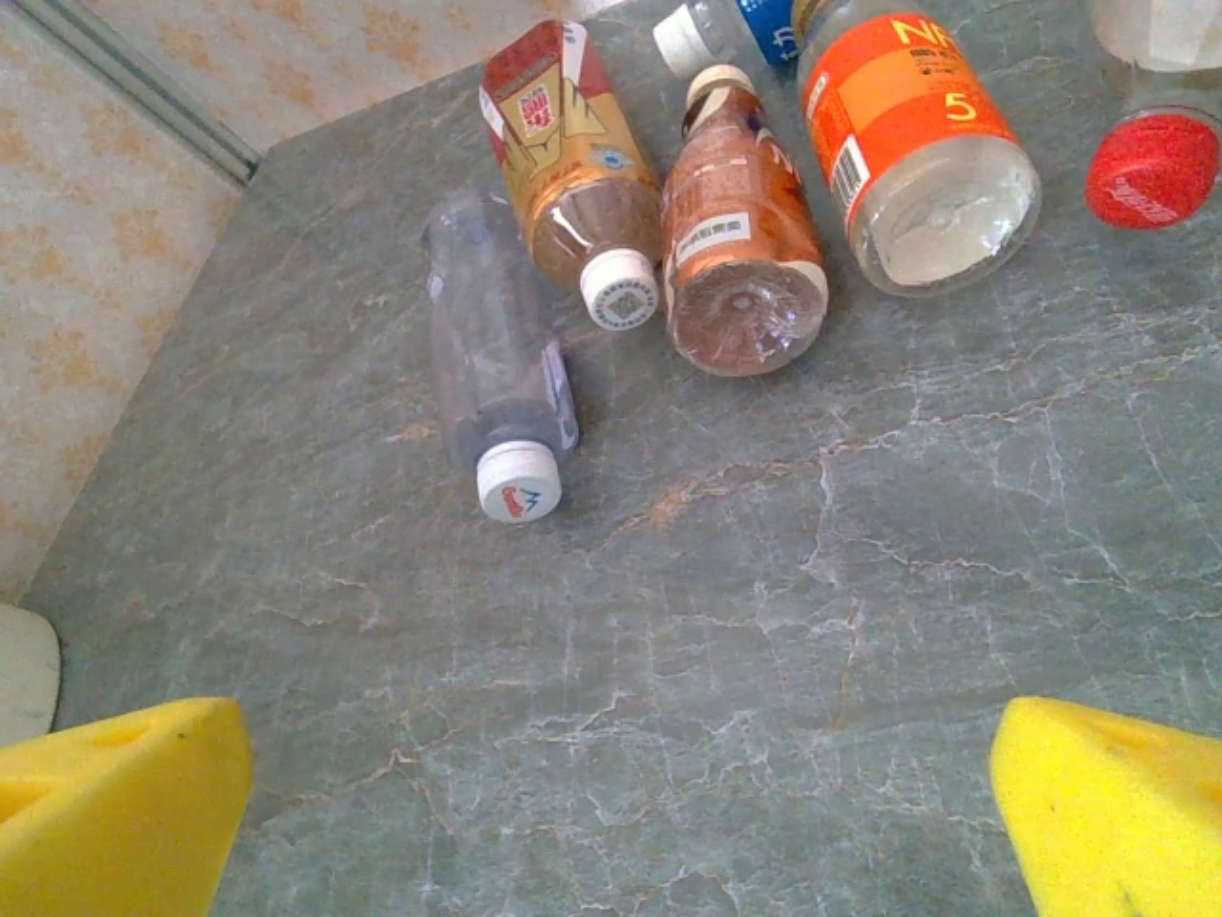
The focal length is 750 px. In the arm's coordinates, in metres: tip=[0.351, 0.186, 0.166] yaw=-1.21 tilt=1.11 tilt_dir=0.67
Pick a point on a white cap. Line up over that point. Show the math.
White cap: pixel (518, 482)
Spot straight below the gripper: (907, 833)
Gap right in the image: about -0.110 m
Gap up in the image: about 0.123 m
Image right, in the arm's axes = (cos(yaw), sin(yaw)) = (cos(-1.21), sin(-1.21)) = (0.353, -0.936)
Image up, in the arm's axes = (-sin(yaw), cos(yaw)) = (0.936, 0.353)
Move = gap right * image right + gap up * image up = -0.110 * (0.353, -0.936) + 0.123 * (0.936, 0.353) = (0.076, 0.146) m
Goal = tip + move = (0.351, 0.186) + (0.076, 0.146) = (0.427, 0.332) m
Distance to move = sqrt(0.076^2 + 0.146^2) = 0.165 m
Already lined up (within 0.02 m)? 0.165 >= 0.02, so no
